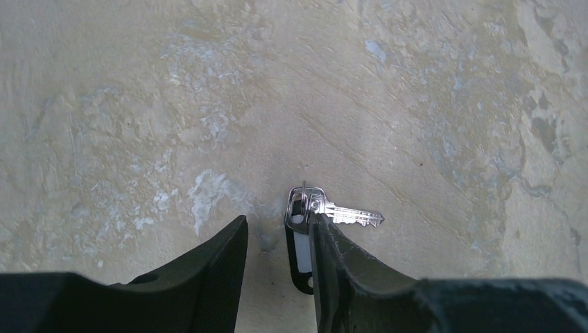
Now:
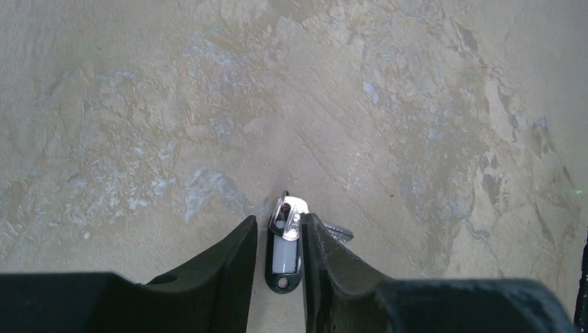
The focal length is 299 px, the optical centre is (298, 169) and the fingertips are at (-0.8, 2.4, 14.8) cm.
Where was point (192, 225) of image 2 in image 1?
[203, 235]
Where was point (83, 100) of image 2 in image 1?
[70, 126]
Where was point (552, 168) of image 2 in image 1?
out of view
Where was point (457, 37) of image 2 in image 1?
out of view
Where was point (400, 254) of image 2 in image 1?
[442, 229]
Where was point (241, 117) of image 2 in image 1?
[234, 110]
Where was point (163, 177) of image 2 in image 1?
[164, 191]
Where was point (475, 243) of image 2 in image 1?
[534, 201]
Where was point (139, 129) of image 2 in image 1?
[131, 145]
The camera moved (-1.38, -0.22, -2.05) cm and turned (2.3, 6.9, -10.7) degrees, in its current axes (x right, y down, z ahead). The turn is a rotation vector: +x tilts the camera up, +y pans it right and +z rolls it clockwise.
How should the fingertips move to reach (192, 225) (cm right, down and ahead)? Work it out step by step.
Same point in image 1: (203, 235)
Lens distortion: small
Without the rotation = (203, 235) rotated by (-2.3, -6.9, 10.7) degrees = (148, 228)
Shift in x = 148 − 192 = -44 px
Pixels from centre = 148 − 298 = -150 px
Depth = (focal length × move right − pixels from centre × move ahead) ÷ shift = (299 × (-1.38) − (-150) × (-2.05)) ÷ (-44) = (-412.62 − 307.5) ÷ (-44) = -720.12 ÷ (-44) = 16.4 cm
Right of the camera = (x − centre x) × depth ÷ focal length = (192 − 298) × 16.4 ÷ 299 = -5.8 cm
Down from the camera = (y − centre y) × depth ÷ focal length = (225 − 169) × 16.4 ÷ 299 = 3.1 cm
Offset = (right, down, depth) − fingertips = (-5.8, 3.1, 16.4) − (-0.8, 2.4, 14.8) = (-5.0, 0.7, 1.6) cm
If I closed now, would that point be between the fingertips? no
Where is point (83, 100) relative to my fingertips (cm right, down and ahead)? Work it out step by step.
Same point in image 1: (70, 126)
Lens distortion: small
Without the rotation = (70, 126) rotated by (-2.3, -6.9, 10.7) degrees = (22, 85)
Shift in x = 22 − 83 = -61 px
Pixels from centre = 22 − 298 = -276 px
Depth = (focal length × move right − pixels from centre × move ahead) ÷ shift = (299 × (-1.38) − (-276) × (-2.05)) ÷ (-61) = (-412.62 − 565.8) ÷ (-61) = -978.42 ÷ (-61) = 16.0 cm
Right of the camera ≈ -11.7 cm
Down from the camera ≈ -3.7 cm
Offset = (right, down, depth) − fingertips = (-11.7, -3.7, 16.0) − (-0.8, 2.4, 14.8) = (-10.9, -6.1, 1.2) cm
If I closed now, would that point be between the fingertips? no
